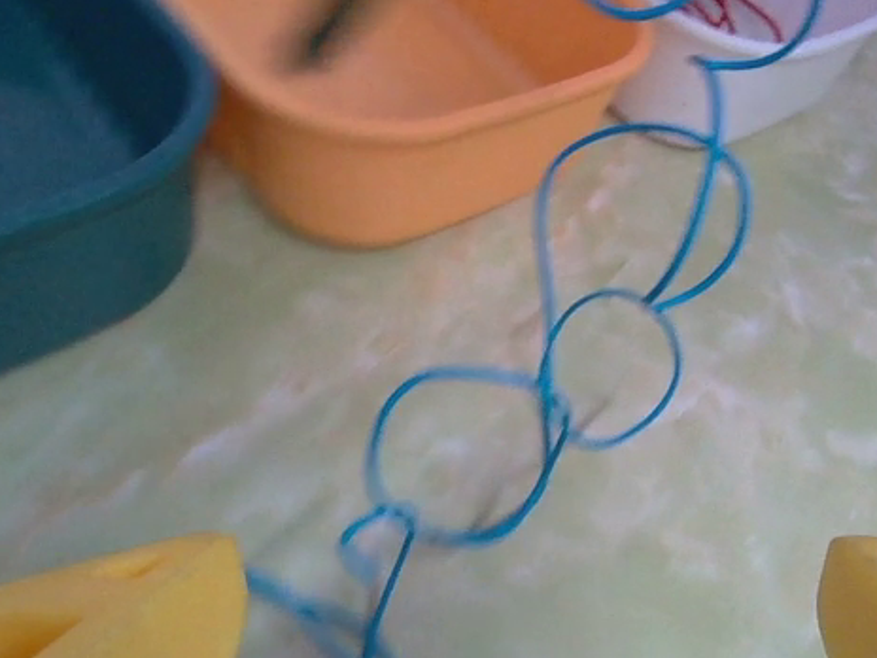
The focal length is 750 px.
Rotate the picture 90 degrees anticlockwise: which edge, top or bottom, is the dark teal plastic tub near <67, 95> now closer to?
=> bottom
Which side border of the image, right or left, has more space between it and the dark teal plastic tub near <67, 95>?
=> right
